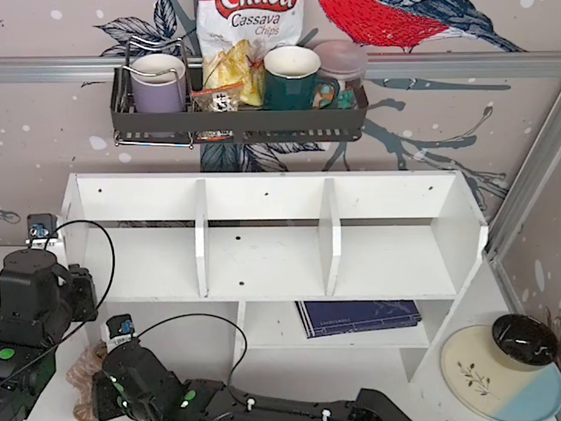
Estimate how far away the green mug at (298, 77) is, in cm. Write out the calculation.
Opposite edges: (263, 77), (333, 77)
Physical span ≈ 10.7 cm
Span in the image = 333 − 263 = 70 px
Focal length ≈ 560 px
Distance = focal length × physical span / span in the image = 560 × 10.7 / 70 = 85.6 cm
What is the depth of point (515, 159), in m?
1.15
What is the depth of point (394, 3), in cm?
90.9
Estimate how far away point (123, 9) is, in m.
0.91
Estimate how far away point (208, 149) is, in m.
1.13
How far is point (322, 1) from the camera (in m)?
0.91
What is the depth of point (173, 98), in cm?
83.8
